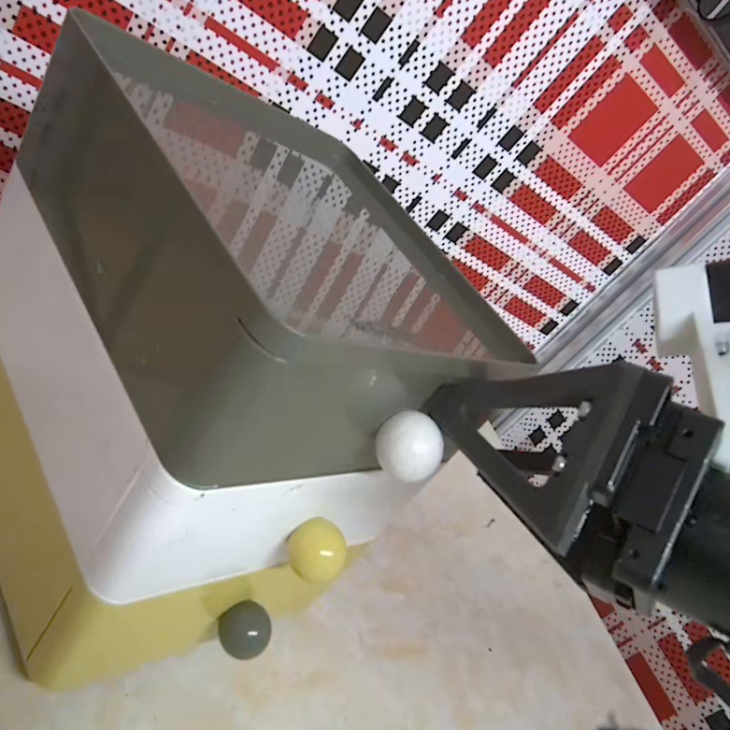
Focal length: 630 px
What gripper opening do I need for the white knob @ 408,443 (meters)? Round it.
About 0.03m.
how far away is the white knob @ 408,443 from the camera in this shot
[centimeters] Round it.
About 26cm.
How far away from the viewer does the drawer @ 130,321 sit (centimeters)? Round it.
About 24cm.
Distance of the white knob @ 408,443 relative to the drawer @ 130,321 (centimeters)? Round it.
About 12cm.
